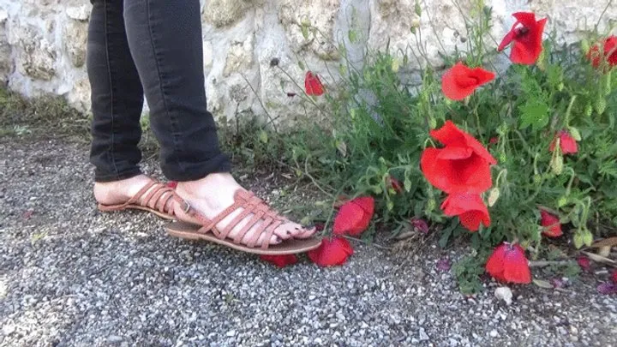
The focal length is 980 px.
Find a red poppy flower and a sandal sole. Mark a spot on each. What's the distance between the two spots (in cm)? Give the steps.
Red poppy flower: pixel (457, 162), depth ≈ 130.6 cm
Sandal sole: pixel (271, 249), depth ≈ 148.2 cm
Difference across the image ≈ 28.5 cm
Depth difference = 148.2 − 130.6 = 17.6 cm
Total distance = √(difference across the image² + depth difference²) = √(28.5² + 17.6²) = 33.5 cm
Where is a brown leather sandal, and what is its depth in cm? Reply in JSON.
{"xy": [236, 242], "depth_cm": 150.3}
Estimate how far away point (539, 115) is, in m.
1.423
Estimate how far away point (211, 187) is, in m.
1.521
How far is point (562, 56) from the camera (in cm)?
157.0
